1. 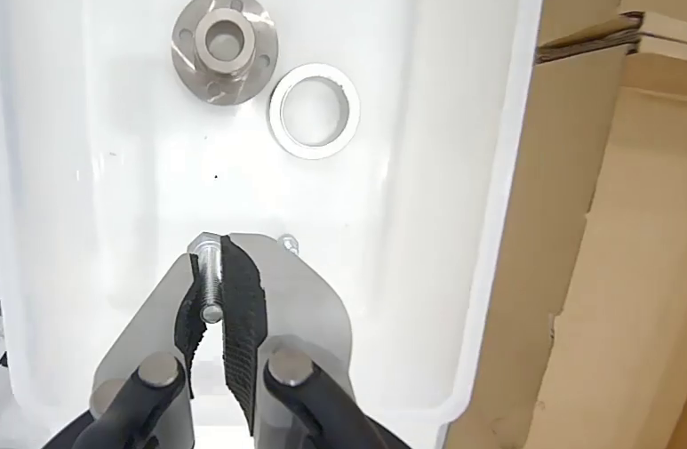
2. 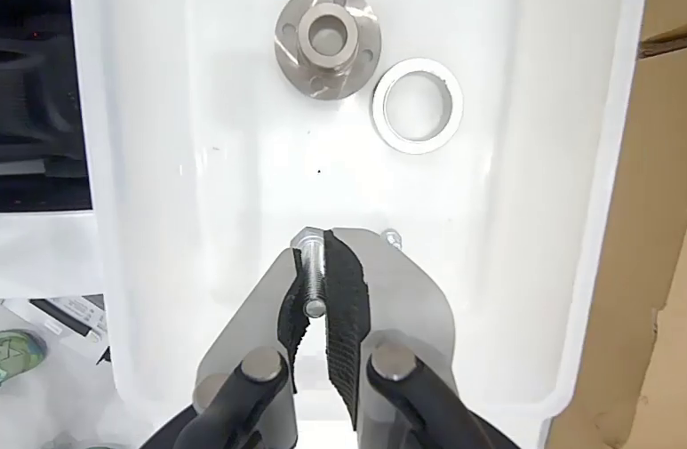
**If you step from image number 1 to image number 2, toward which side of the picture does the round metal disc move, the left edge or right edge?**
right edge

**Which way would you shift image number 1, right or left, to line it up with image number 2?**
right

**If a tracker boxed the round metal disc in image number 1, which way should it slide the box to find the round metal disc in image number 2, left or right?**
right

